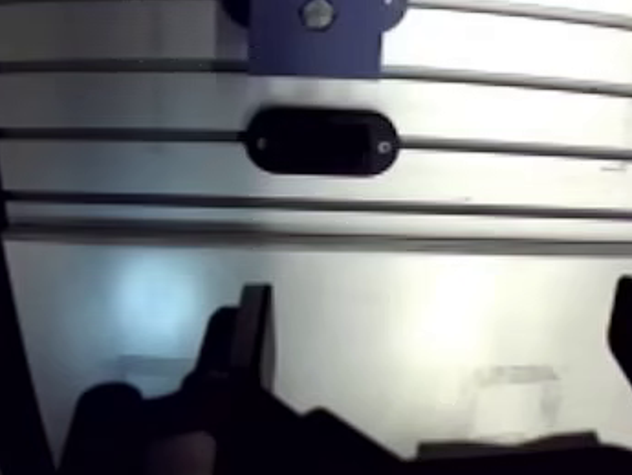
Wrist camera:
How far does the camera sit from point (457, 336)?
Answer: Looks like 553 millimetres.
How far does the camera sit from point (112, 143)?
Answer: Looks like 480 millimetres.
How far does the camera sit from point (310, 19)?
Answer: Looks like 376 millimetres.
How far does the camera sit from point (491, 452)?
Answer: Looks like 614 millimetres.
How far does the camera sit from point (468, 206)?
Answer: Looks like 512 millimetres.
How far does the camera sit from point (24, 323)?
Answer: Looks like 534 millimetres.
